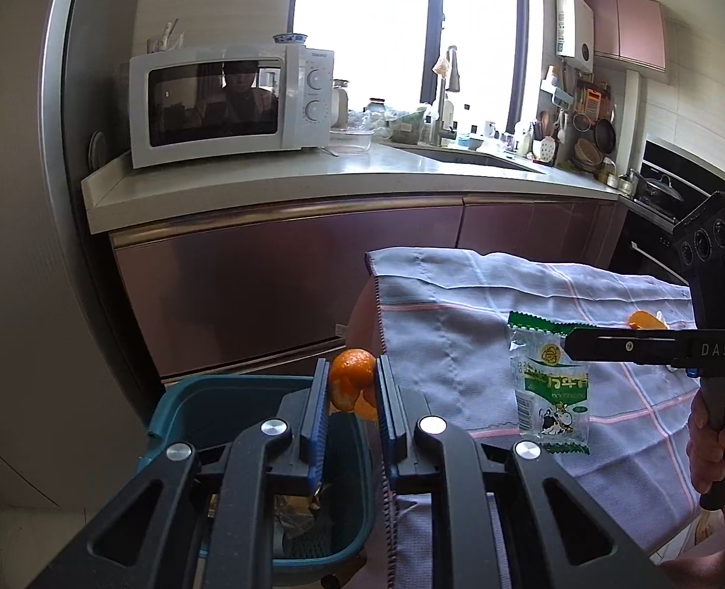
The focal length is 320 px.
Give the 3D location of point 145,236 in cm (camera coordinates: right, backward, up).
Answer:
(-33.1, -39.2, 8.6)

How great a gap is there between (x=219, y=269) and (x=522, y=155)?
173.5cm

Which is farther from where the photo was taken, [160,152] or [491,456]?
[160,152]

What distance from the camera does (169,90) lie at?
43.3 centimetres

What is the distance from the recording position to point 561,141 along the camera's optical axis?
1.48 metres

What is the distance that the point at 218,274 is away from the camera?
489 mm

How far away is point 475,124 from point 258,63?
1125mm

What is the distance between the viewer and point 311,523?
25.8cm

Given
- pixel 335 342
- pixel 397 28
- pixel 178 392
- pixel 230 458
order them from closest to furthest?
pixel 230 458, pixel 178 392, pixel 335 342, pixel 397 28

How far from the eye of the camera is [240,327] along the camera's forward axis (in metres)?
0.57

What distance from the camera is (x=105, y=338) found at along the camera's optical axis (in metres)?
0.38

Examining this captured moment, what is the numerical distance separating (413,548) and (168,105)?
0.73 metres

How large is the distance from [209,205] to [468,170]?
59.1 centimetres

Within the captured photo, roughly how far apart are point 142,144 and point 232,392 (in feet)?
1.73

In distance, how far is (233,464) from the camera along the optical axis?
6.4 centimetres

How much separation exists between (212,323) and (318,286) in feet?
0.71

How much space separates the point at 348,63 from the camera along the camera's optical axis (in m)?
0.99

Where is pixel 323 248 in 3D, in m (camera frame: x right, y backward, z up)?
(-0.071, -0.563, 0.083)

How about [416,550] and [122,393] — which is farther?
[122,393]

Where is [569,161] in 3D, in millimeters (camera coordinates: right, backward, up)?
(1450, -1696, 908)

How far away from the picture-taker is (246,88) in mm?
502

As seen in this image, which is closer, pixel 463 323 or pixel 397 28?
pixel 463 323

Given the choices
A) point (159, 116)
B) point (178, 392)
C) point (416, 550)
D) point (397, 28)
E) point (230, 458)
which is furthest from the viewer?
point (397, 28)
